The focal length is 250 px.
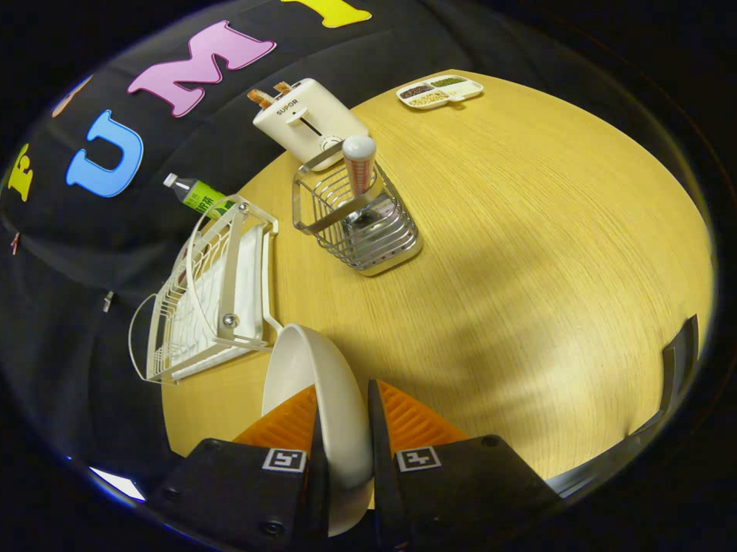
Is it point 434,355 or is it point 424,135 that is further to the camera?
point 424,135

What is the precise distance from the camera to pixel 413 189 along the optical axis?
0.851ft

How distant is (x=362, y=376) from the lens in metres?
0.199

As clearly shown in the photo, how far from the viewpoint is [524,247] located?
0.556 ft

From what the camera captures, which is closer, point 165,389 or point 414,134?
point 414,134

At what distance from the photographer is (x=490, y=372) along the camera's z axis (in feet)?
0.488

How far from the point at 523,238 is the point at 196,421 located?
570 mm

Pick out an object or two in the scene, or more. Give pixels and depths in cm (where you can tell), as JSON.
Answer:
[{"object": "green-labelled bottle", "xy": [199, 195], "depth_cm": 38.2}, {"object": "wooden table", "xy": [530, 254], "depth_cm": 16.5}, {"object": "white wire dish rack", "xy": [211, 294]}, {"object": "spoon", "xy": [359, 165], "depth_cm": 10.3}, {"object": "cream toaster", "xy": [306, 119], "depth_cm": 27.3}, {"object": "metal wire basket", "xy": [357, 221]}]

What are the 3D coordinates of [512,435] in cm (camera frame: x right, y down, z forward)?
(10.2, 12.3, 11.6)

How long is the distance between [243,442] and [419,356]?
145 mm

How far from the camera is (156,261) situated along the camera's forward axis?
2.455 ft

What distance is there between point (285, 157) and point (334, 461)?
639 millimetres

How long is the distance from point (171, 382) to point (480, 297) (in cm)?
65.3

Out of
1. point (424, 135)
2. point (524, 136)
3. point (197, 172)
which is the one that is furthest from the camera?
point (197, 172)

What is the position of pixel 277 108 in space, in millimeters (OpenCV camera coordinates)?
(-117, -264, 250)

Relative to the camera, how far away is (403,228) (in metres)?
0.193

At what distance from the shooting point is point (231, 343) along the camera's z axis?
20.5cm

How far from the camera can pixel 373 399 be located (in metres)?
0.114
